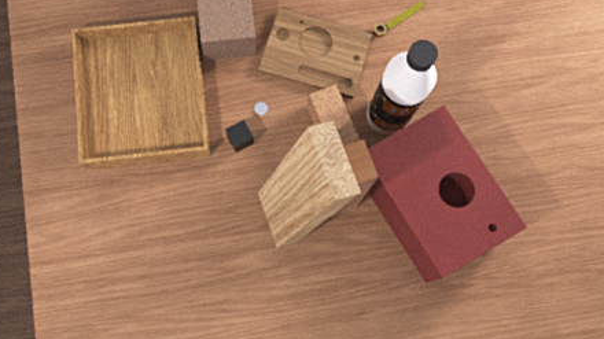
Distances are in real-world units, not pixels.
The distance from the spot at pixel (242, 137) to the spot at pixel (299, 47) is 6.2 in.
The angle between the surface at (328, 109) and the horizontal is 0 deg.
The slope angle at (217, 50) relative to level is 90 deg.
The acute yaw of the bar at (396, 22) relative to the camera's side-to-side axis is 36 deg.
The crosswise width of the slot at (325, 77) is 0.6 in.
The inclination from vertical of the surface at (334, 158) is 75 deg.
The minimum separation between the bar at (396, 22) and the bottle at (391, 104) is 3.7 in.
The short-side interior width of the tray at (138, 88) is 6.0 in.
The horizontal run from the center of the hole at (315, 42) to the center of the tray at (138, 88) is 9.5 in.
